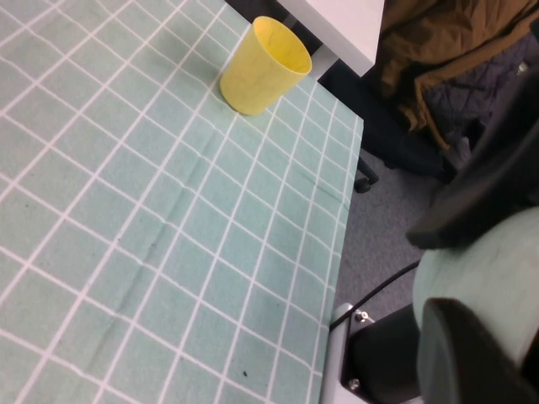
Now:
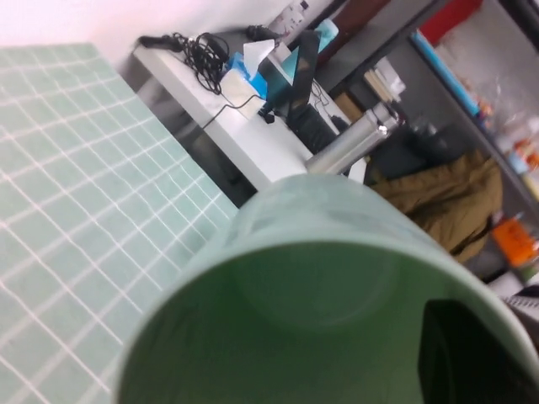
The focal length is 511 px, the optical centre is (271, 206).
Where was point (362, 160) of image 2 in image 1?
out of view
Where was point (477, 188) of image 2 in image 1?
out of view
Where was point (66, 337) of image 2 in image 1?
[6, 168]
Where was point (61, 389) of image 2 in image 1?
[7, 227]
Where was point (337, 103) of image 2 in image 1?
out of view
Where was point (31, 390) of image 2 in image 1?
out of view
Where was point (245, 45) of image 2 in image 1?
out of view
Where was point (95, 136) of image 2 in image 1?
out of view
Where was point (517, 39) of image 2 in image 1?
out of view
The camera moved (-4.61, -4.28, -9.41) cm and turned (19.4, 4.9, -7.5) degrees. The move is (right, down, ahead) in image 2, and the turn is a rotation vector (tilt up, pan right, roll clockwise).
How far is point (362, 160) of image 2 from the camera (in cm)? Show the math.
In image 1: out of view, so can't triangulate
Depth by eye ~ 179.2 cm
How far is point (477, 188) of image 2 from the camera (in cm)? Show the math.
In image 1: out of view, so can't triangulate
Depth by eye ~ 172.9 cm
